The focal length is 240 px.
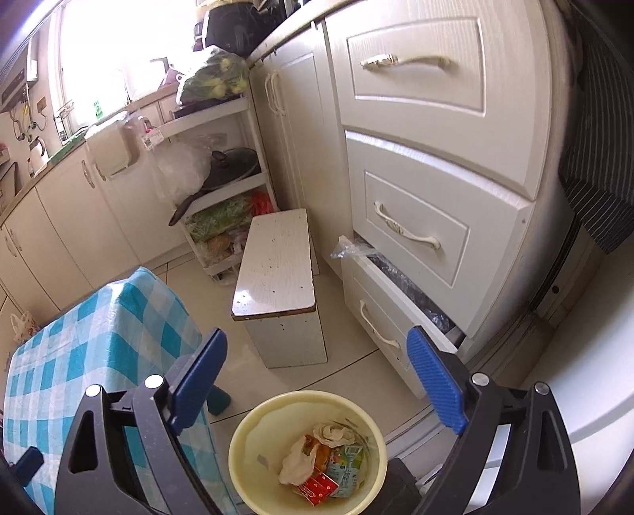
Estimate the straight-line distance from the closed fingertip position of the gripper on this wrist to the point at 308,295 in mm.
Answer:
338

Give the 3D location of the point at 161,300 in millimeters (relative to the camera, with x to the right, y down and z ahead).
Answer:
(-286, 63, 382)

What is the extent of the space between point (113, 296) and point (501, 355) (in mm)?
903

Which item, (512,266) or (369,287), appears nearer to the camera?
(512,266)

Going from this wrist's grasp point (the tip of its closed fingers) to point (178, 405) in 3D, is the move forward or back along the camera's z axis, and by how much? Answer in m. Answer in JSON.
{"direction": "back", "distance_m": 0.069}

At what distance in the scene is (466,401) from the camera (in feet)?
0.200

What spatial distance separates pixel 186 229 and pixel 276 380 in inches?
23.19

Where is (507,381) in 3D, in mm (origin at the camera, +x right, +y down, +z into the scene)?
(524, 320, 461)

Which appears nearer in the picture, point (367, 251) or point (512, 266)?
point (512, 266)

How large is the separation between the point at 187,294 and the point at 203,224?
1.011 ft

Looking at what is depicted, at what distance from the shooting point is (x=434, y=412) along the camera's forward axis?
1.527ft

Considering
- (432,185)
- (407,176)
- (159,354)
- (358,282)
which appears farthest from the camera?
(358,282)

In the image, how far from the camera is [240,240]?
2.940 feet

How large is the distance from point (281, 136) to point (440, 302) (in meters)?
0.645

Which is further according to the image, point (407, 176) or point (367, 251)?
point (367, 251)

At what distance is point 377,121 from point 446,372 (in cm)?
32.2

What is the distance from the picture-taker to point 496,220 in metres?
0.191

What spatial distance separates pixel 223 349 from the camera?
0.101 m

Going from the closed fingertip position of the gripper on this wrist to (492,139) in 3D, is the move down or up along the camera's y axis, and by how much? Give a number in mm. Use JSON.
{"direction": "up", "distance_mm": 149}

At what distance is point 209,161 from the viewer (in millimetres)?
733

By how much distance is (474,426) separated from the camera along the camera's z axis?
4.7cm

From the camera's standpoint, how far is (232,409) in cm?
54.0

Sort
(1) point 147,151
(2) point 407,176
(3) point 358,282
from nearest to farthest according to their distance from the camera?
(2) point 407,176 < (3) point 358,282 < (1) point 147,151

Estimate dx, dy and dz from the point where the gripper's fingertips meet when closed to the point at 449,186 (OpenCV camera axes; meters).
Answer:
(0.146, -0.125, 0.104)

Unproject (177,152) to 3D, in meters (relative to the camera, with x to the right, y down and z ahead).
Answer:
(-0.439, -0.355, 0.616)

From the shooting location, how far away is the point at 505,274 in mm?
205

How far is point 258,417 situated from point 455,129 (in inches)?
17.66
